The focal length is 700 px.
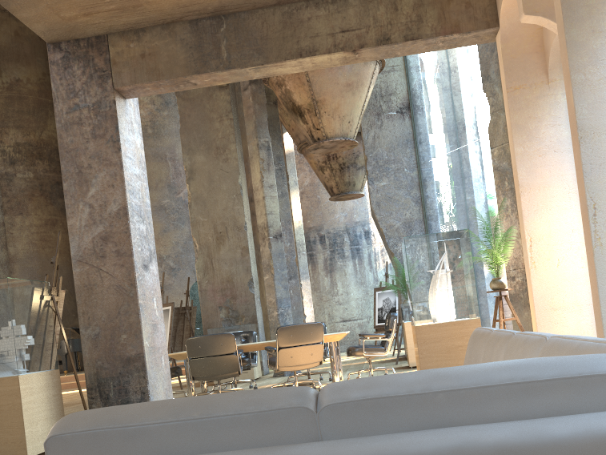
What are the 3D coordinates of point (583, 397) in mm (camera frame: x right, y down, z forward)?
(489, 295, 1192)

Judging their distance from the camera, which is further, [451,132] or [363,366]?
[451,132]

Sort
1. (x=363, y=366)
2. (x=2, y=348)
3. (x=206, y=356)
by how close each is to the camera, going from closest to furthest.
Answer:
(x=206, y=356), (x=363, y=366), (x=2, y=348)

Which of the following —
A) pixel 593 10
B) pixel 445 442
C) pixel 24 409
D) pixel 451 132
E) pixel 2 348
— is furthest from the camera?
pixel 451 132

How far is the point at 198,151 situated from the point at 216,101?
3.41ft

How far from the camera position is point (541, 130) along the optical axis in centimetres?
653

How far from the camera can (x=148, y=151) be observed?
21131 mm

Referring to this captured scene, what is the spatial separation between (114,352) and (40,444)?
1.10m

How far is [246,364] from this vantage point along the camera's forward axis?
33.3 ft

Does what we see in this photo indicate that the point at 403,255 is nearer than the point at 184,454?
No

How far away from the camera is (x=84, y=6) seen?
6466 mm

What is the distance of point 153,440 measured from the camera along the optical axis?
49.8 inches

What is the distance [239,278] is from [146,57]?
23.6 feet

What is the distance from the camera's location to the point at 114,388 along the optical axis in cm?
661

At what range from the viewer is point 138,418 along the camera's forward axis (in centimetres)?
129

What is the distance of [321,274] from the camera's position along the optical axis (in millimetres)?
19996

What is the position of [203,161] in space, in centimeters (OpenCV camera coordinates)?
(-194, -127, 1404)

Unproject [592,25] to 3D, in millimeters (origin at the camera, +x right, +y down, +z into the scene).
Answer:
(1853, -1281, 4651)

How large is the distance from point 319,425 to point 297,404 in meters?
0.06

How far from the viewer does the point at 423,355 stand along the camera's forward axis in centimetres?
633

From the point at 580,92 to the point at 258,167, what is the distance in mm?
8802

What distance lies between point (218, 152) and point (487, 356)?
11.6 meters
